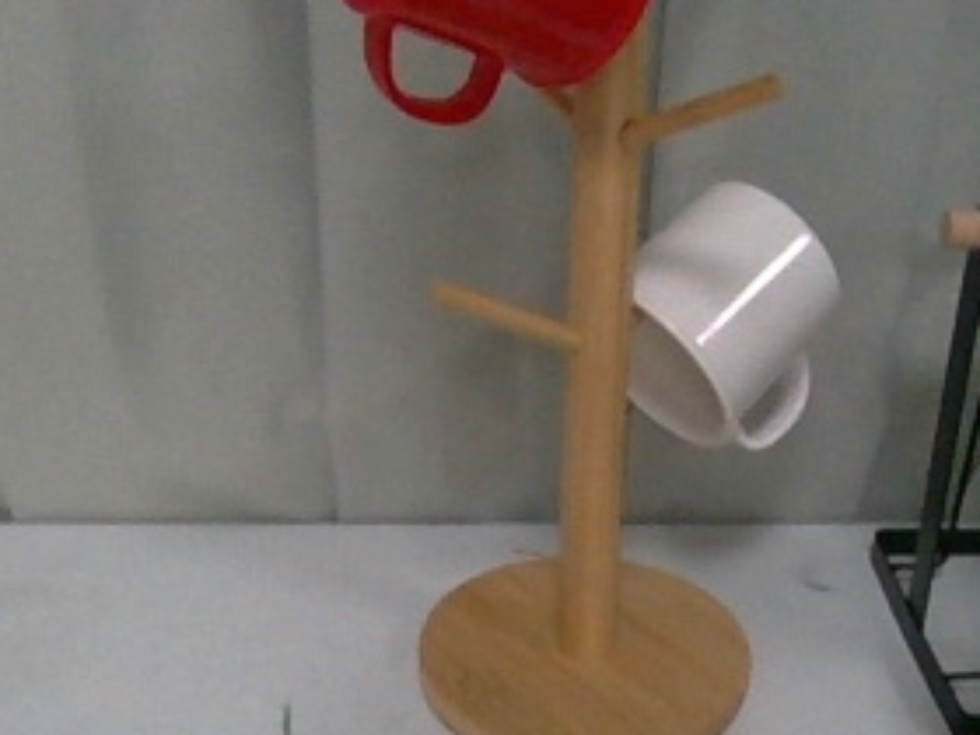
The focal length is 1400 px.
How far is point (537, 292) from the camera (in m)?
0.540
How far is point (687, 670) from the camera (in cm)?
52.0
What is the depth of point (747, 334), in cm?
46.3
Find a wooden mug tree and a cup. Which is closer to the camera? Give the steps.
Wooden mug tree: at (582, 663), depth ≈ 51.9 cm
Cup: at (740, 281), depth ≈ 46.3 cm
Comparison: 46.3 < 51.9
Closer: cup
